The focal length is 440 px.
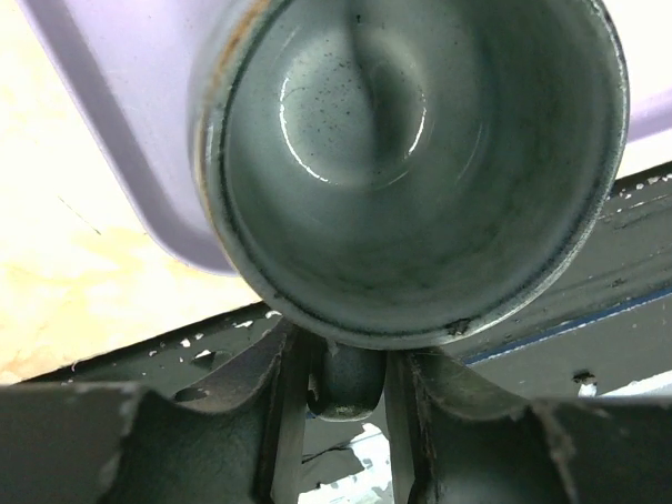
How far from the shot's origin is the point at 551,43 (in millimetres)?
86

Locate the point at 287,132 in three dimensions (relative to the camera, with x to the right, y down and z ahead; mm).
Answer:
(-16, -38, 140)

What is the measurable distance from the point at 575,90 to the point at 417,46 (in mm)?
54

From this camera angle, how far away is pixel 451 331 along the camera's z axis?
0.300ft

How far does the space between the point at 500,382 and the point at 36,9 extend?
23.8cm

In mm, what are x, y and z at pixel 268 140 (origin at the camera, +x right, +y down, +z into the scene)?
(-20, -34, 132)

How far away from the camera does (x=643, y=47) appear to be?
0.520ft

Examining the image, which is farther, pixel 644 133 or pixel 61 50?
pixel 644 133

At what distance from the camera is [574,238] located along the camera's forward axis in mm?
89

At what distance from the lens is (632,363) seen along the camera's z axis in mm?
225

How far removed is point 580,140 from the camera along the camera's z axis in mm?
88

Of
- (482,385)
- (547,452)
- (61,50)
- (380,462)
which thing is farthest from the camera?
(380,462)

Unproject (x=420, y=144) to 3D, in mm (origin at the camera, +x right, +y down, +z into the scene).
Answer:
(27, -35, 140)

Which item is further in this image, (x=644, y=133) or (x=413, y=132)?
(x=644, y=133)

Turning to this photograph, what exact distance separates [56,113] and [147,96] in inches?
1.24

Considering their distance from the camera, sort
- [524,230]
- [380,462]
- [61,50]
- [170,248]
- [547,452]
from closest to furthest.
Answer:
[547,452], [524,230], [61,50], [170,248], [380,462]

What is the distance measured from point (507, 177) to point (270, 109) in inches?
2.84

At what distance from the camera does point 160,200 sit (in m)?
0.16

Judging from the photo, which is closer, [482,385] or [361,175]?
[482,385]

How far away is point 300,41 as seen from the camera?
128 mm

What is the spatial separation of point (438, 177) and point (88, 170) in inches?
4.76

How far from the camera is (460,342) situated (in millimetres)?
206

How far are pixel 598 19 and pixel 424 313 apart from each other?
0.06 metres
